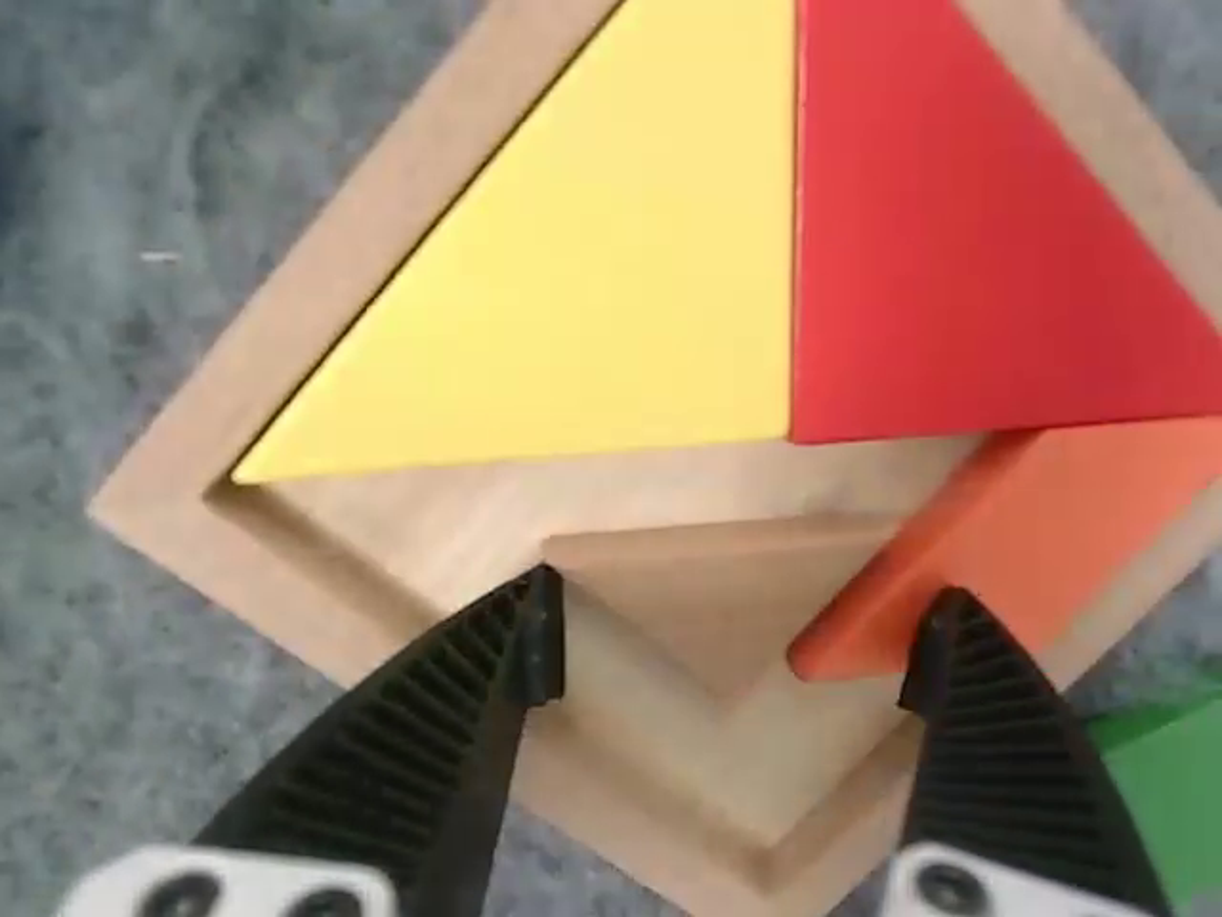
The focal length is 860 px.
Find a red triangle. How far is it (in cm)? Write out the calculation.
Location: (982, 291)
Opposite edges: (1007, 69), (1007, 426)
Apparent size = 426 - 69 = 357 px
True size: about 4.5 cm
Distance = focal length * true size / apparent size = 860 * 4.5 / 357 = 10.8 cm
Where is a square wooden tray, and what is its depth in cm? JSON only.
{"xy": [745, 793], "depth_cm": 13.6}
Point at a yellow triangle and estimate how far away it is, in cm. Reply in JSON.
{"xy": [596, 300], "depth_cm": 10.6}
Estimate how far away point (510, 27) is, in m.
0.098
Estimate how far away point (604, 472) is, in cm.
11.9
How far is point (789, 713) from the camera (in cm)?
13.3
